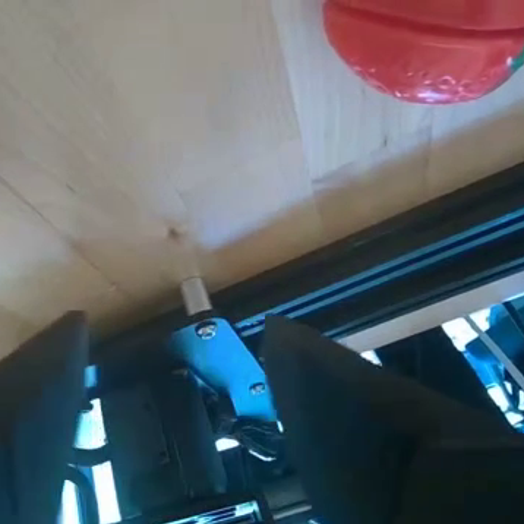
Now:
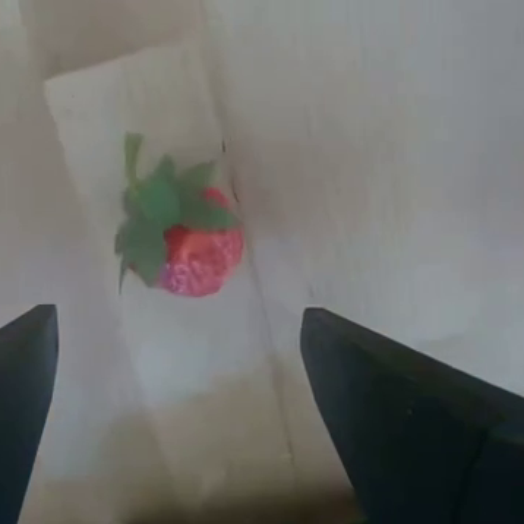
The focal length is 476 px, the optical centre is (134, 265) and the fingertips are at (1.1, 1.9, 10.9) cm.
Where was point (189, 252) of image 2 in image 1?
out of view
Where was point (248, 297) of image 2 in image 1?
[18, 209]
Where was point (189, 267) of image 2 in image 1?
out of view
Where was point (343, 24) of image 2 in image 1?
out of view
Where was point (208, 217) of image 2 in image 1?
out of view
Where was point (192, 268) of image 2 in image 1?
out of view
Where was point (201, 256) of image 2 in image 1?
out of view
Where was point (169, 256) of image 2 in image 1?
out of view
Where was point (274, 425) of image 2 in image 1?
[93, 275]
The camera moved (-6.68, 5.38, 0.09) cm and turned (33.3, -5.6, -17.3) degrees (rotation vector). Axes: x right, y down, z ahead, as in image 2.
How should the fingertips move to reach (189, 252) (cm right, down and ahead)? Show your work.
Match in image 1: out of view, so can't triangulate
Depth by eye: about 11.8 cm
Right of the camera = (x - centre x) * depth / focal length = (189 - 134) * 11.8 / 476 = 1.4 cm
Down from the camera = (y - centre y) * depth / focal length = (252 - 265) * 11.8 / 476 = -0.3 cm
Offset = (right, down, depth) - fingertips = (1.4, -0.3, 11.8) - (1.1, 1.9, 10.9) = (0.3, -2.2, 0.9) cm
Between the fingers? no
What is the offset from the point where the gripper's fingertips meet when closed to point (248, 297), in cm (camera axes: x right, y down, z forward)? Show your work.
Match in image 1: (18, 209)
Lens distortion: small
Corrected for the turn = (18, 209) rotated by (-33.3, 5.6, 17.3) degrees = (38, 468)
Shift in x = 38 - 248 = -210 px
Pixels from centre = 38 - 134 = -96 px
Depth = (focal length * move right - pixels from centre * move ahead) / shift = (476 * (-6.68) - (-96) * 0.09) / (-210) = (-3179.68 - (-8.64)) / (-210) = -3171.04 / (-210) = 15.1 cm
Right of the camera = (x - centre x) * depth / focal length = (248 - 134) * 15.1 / 476 = 3.6 cm
Down from the camera = (y - centre y) * depth / focal length = (297 - 265) * 15.1 / 476 = 1.0 cm
Offset = (right, down, depth) - fingertips = (3.6, 1.0, 15.1) - (1.1, 1.9, 10.9) = (2.5, -0.9, 4.2) cm
Between the fingers? no
